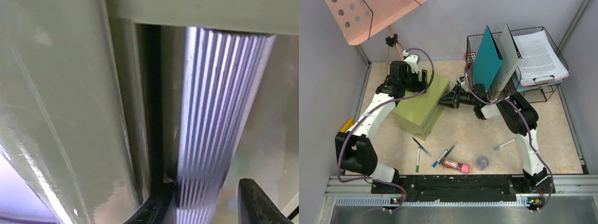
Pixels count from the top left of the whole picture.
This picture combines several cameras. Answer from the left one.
Operator: Camera-wise, point <139, 30> or point <243, 193>, which is closer?
Robot: point <139, 30>
Operator: Camera-wise, point <189, 112> or point <104, 34>, which is closer?
Robot: point <104, 34>
Operator: Camera-wise, point <165, 89> or point <107, 61>, which is closer?
Robot: point <107, 61>
Operator: Check whether the distance from the camera to the ribbed silver handle at <220, 100> exceeds 6 centimetres.
Robot: yes
Operator: From the camera, how far is point <166, 104>?
Robot: 10.8 centimetres
Operator: Estimate the distance that separates point <107, 61> and the ribbed silver handle at <220, 100>.
Robot: 2.6 centimetres
